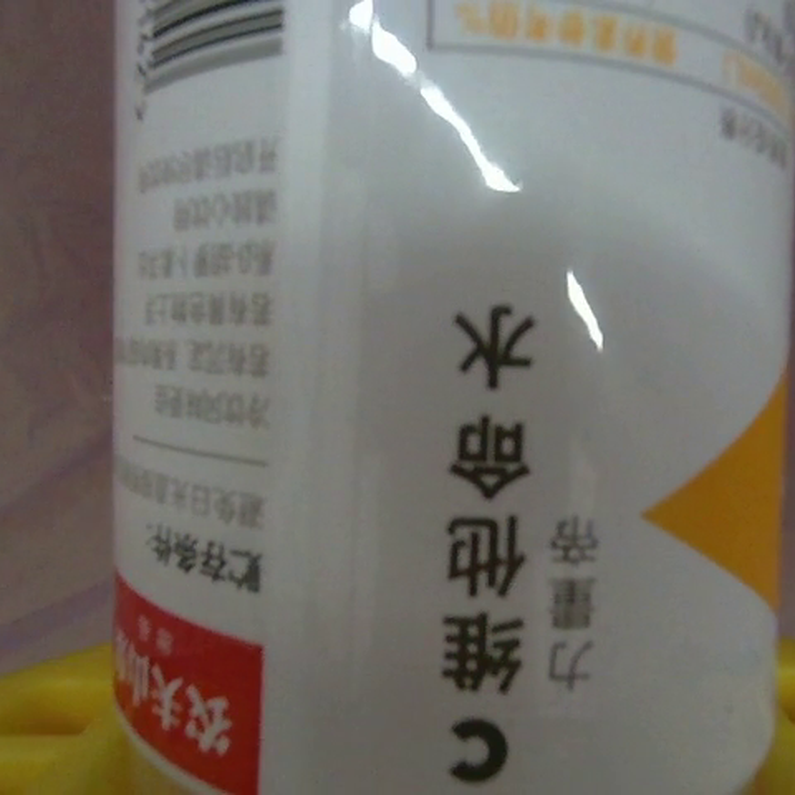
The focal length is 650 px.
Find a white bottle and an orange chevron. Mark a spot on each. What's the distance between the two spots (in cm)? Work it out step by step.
White bottle: pixel (454, 255), depth ≈ 4.7 cm
Orange chevron: pixel (724, 512), depth ≈ 5.4 cm
Difference in the image plane ≈ 3.0 cm
Depth difference = 5.4 - 4.7 = 0.7 cm
Straight-line distance = sqrt(difference in the image plane^2 + depth difference^2) = sqrt(3.0^2 + 0.7^2) = 3.1 cm
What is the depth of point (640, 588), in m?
0.05
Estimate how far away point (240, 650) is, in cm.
5.1
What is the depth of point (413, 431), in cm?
4.7
